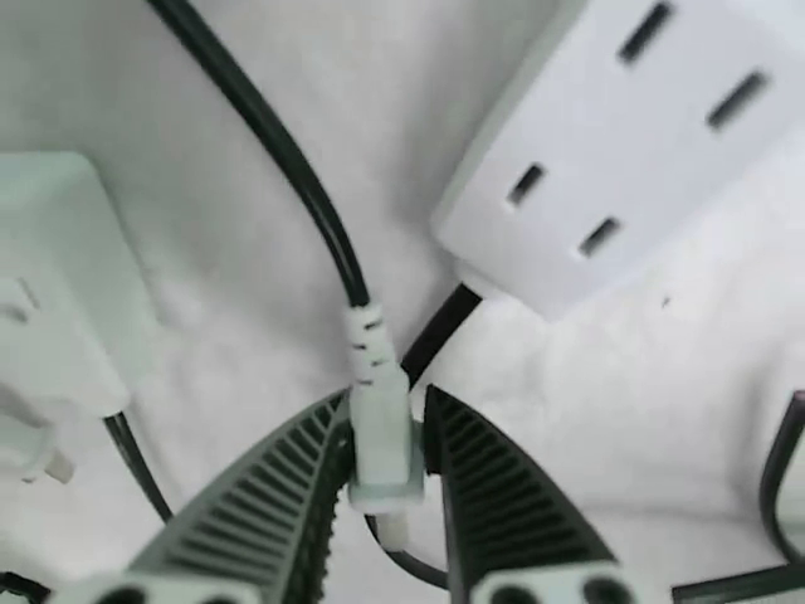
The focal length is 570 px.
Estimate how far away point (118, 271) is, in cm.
12.8
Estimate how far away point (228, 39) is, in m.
0.106
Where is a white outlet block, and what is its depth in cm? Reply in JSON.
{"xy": [77, 315], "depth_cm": 11.7}
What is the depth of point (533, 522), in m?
0.085
